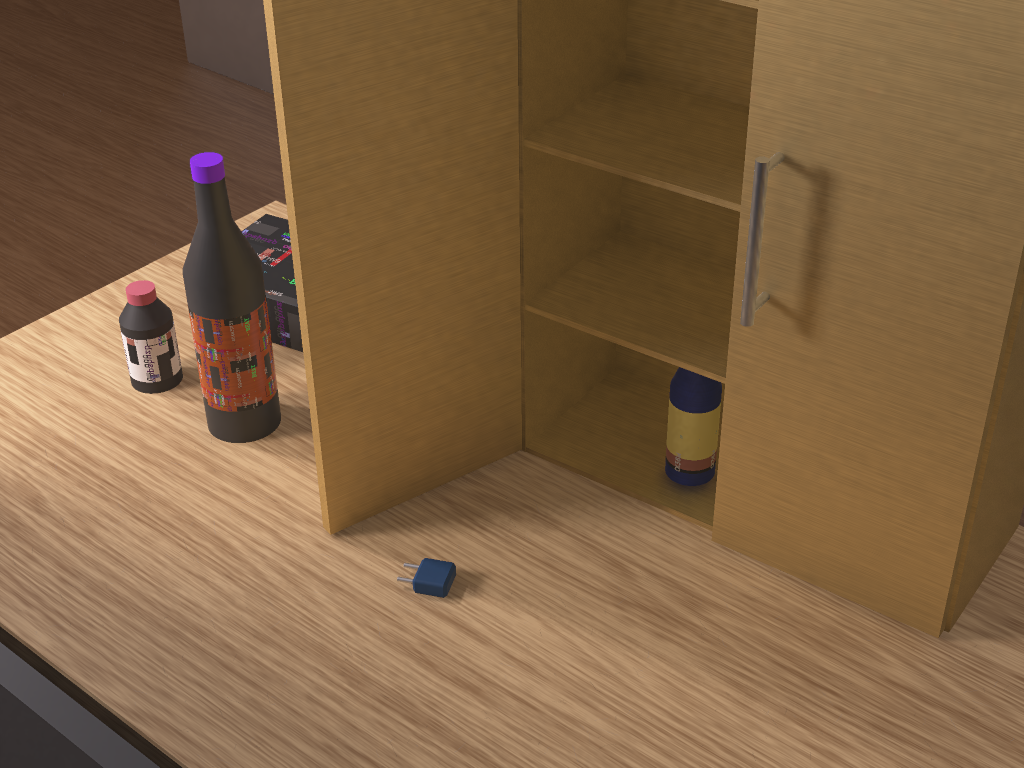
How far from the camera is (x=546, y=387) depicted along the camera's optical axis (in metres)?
1.474

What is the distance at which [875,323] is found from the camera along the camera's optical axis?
1.142 metres

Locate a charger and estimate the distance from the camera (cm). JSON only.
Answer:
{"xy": [431, 577], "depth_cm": 131.1}

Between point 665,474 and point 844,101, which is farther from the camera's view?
point 665,474

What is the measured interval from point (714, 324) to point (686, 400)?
0.252 ft

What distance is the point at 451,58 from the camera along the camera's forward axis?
3.939 feet

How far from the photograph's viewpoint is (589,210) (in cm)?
142.6

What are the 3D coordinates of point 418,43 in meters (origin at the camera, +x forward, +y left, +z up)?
(1.175, 0.075, 0.272)

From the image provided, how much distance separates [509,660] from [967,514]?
396 millimetres

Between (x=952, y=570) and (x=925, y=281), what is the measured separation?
265 mm

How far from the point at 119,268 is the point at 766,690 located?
85.15 inches

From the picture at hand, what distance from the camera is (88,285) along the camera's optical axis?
118.22 inches

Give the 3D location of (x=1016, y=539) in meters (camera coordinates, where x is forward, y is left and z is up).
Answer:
(1.367, -0.469, -0.144)

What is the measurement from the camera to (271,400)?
1497 millimetres

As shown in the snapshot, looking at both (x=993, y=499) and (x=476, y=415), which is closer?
(x=993, y=499)

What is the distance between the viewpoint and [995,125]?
3.301ft

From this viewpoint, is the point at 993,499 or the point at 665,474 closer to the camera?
the point at 993,499

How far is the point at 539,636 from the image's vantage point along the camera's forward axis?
127.2 cm
